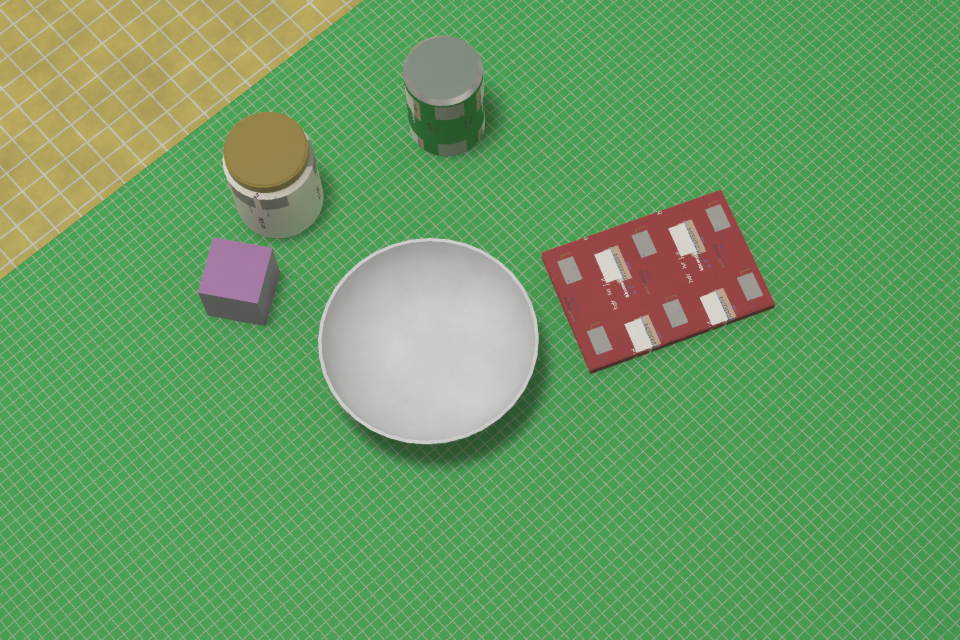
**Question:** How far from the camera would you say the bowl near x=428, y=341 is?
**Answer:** Approximately 5.4 ft.

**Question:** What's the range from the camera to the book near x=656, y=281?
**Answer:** Approximately 5.4 ft.

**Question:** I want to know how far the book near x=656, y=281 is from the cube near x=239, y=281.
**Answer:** Approximately 1.3 ft.

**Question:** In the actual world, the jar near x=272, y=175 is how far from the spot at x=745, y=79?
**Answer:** Approximately 1.6 ft.

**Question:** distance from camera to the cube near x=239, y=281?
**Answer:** Approximately 5.3 ft.

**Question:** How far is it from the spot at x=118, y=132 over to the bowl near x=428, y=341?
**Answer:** Approximately 3.4 ft.

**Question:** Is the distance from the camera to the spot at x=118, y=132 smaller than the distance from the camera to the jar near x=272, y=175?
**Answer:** No.

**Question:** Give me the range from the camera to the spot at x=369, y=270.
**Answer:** Approximately 5.3 ft.

